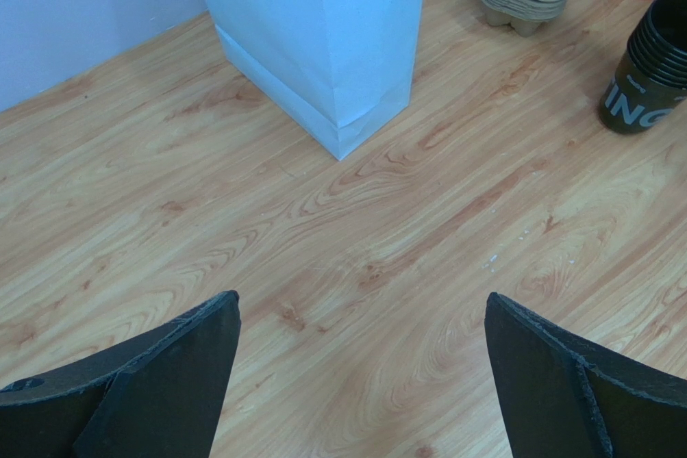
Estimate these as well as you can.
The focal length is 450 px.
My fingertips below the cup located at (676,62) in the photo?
Yes.
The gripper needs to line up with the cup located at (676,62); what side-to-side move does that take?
Right: 28.3 centimetres.
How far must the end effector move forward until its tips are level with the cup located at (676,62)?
Roughly 31.0 centimetres.
